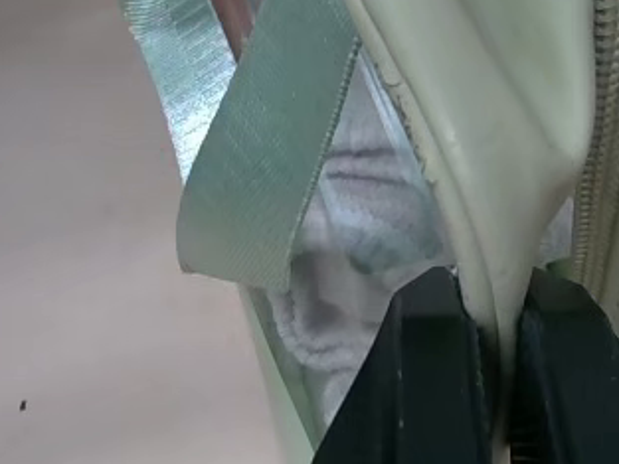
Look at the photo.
Input: Determine whether the spot at (x=493, y=222) is located at a distance greater than 2 inches from the camera. Write 1 for yes and 0 for no.
Output: 1
Input: How far is the spot at (x=412, y=64) from me, looking through this camera (inches)? Tell me briefly.
Output: The depth of the spot at (x=412, y=64) is 3.1 inches.
Input: Give me the range from the camera to the spot at (x=527, y=336). (in inches) Answer in a sentence.
Output: The distance from the camera to the spot at (x=527, y=336) is 2.9 inches.
Input: Going by depth from the camera, is the spot at (x=548, y=439) the nearer one relative to the spot at (x=145, y=271)? Write 1 for yes and 0 for no.
Output: 1
Input: Could you check which is nearer to the camera, the spot at (x=339, y=76) or the spot at (x=139, y=297)? Answer in a sentence.
Output: Between the spot at (x=339, y=76) and the spot at (x=139, y=297), the one closer to the camera is the spot at (x=339, y=76).
Input: Roughly how far is the spot at (x=139, y=297) from the spot at (x=527, y=336) in the actual scene (inches)? Answer in a sentence.
Output: From the spot at (x=139, y=297) to the spot at (x=527, y=336) it is 6.7 inches.
